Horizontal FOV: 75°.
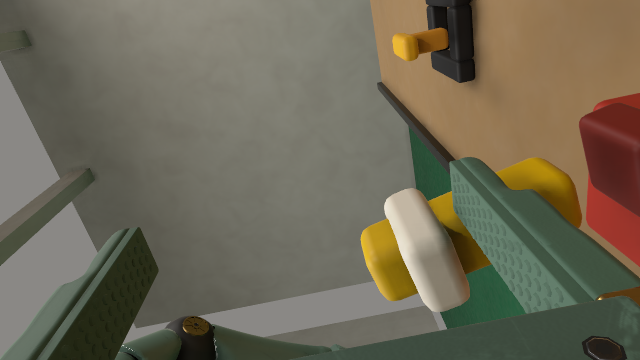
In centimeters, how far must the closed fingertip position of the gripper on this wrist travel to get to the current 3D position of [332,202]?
525.7

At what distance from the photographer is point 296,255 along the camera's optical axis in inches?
224.38

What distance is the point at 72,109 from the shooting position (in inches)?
187.71

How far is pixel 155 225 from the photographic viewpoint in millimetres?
5415

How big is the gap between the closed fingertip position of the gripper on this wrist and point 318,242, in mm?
5542

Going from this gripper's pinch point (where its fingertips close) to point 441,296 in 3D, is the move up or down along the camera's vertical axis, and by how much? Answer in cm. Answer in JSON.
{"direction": "down", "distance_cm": 2.8}

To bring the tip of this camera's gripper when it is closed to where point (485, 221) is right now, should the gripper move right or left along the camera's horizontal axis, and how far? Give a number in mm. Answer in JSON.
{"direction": "right", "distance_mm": 55}

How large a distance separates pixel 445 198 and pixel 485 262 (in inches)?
1.09

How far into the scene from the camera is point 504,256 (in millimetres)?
110

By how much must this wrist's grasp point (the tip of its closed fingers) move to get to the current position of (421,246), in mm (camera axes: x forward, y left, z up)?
(-9, -42, -9)

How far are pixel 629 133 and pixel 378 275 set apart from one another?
98 millimetres

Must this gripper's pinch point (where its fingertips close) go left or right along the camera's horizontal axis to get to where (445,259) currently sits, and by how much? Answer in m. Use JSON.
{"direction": "right", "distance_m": 0.051}

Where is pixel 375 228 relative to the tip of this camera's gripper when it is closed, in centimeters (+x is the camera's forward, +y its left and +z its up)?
(1.7, -3.0, -0.6)

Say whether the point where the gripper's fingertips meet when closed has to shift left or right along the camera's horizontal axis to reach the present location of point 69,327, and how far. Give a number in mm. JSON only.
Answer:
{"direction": "left", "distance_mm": 54}

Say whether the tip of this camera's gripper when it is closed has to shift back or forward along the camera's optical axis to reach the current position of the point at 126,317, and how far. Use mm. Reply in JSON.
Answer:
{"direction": "back", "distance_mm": 23}

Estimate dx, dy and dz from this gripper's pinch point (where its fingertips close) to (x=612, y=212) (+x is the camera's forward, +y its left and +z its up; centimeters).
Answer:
(4.5, -14.5, -0.2)

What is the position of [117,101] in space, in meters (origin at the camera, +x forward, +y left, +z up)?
(4.755, 2.291, 0.888)

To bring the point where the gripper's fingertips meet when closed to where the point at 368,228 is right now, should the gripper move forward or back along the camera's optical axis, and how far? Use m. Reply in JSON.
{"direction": "forward", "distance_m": 0.019}

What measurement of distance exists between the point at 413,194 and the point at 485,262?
0.037 meters

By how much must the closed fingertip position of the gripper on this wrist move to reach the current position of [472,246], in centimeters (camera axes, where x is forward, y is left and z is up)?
(0.1, -6.3, -1.0)
